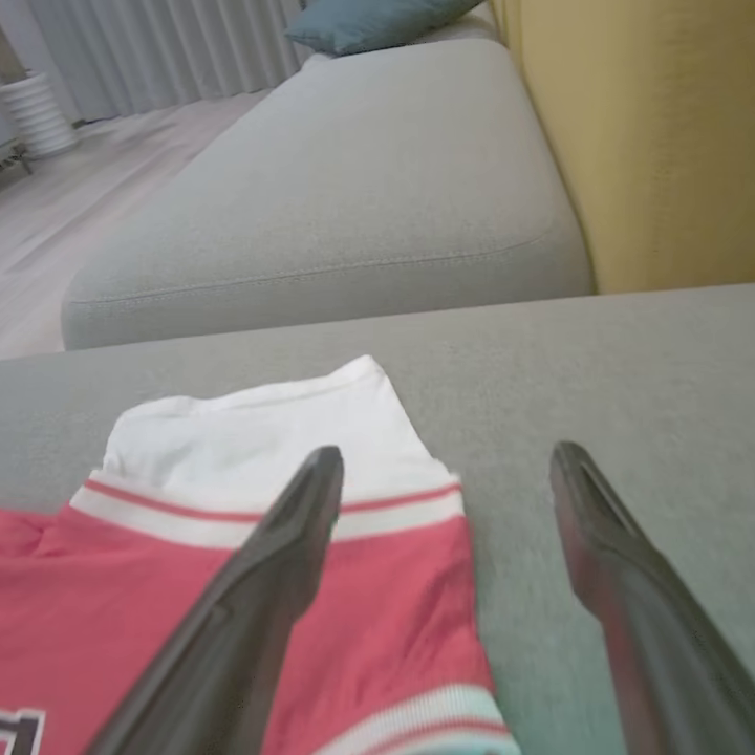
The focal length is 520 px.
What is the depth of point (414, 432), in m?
0.23
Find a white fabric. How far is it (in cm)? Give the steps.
Position in the image: (216, 449)
Edges: (111, 476), (409, 420)
Span in pixels = sqrt((409 - 111)^2 + (476 - 420)^2) = 303 px
Real span ≈ 12.7 cm
Distance = focal length * real span / span in pixels = 520 * 12.7 / 303 = 21.8 cm
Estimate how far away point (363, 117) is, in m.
0.75
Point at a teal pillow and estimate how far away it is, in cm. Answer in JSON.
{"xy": [342, 27], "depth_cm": 126.3}
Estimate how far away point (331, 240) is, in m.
0.49
